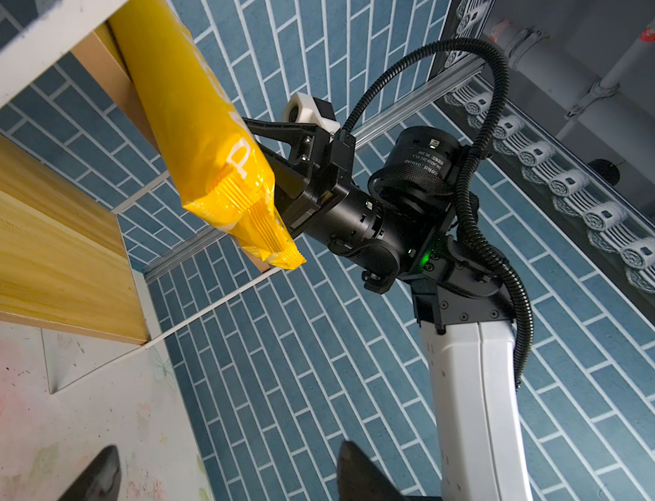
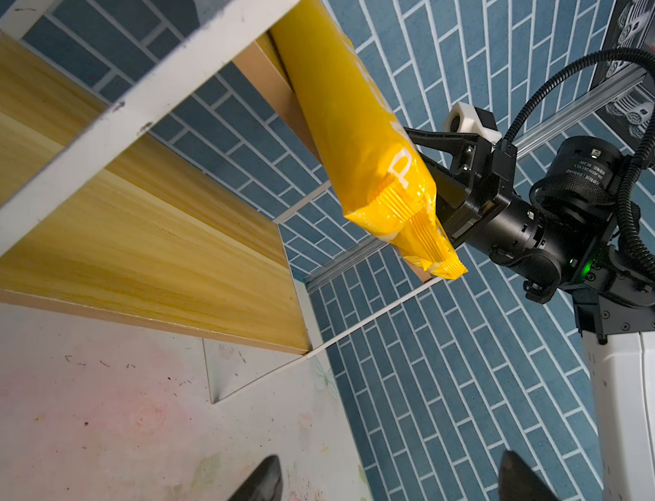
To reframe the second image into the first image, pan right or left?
Right
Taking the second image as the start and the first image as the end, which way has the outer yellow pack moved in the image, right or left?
Left
